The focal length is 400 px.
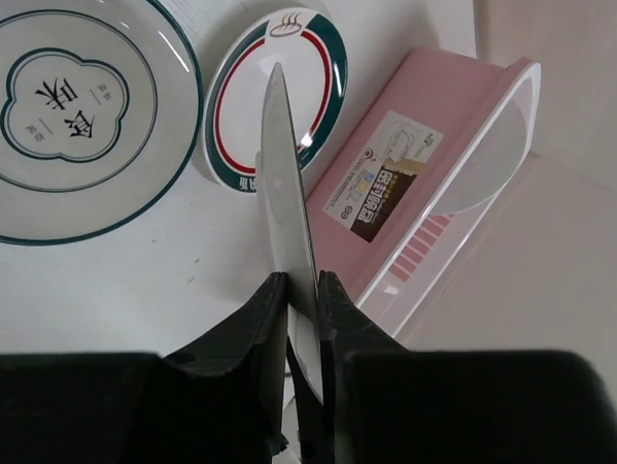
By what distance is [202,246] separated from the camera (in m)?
0.430

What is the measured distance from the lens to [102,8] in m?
0.235

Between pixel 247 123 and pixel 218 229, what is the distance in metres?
0.122

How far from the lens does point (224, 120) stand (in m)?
0.348

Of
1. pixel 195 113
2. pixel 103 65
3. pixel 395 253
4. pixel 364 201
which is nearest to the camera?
pixel 103 65

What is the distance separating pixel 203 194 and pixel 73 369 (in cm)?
36.7

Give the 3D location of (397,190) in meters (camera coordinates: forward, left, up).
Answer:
(0.461, -0.102, 0.048)

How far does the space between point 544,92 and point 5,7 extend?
2.414 ft

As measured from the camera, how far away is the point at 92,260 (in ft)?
1.105

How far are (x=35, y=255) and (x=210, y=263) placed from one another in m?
0.184

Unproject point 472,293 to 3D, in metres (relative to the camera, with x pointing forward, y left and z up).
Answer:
(0.905, -0.373, -0.139)

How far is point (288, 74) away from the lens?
0.375 m

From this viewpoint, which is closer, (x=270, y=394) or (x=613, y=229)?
(x=270, y=394)

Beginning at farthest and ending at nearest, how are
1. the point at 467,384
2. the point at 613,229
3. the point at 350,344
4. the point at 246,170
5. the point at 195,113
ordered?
the point at 613,229 → the point at 246,170 → the point at 195,113 → the point at 350,344 → the point at 467,384

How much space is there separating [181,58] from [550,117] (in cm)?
70.4

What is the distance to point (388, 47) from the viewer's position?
0.474 metres

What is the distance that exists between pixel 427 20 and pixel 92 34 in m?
0.411

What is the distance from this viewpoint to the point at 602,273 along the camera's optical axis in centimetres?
80.4

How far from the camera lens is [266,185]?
0.482ft

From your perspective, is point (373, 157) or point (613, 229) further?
point (613, 229)

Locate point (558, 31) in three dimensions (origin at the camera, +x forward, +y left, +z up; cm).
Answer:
(53.1, -33.8, 27.0)

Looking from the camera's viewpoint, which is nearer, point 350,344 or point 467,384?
point 467,384

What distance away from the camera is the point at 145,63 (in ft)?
0.893
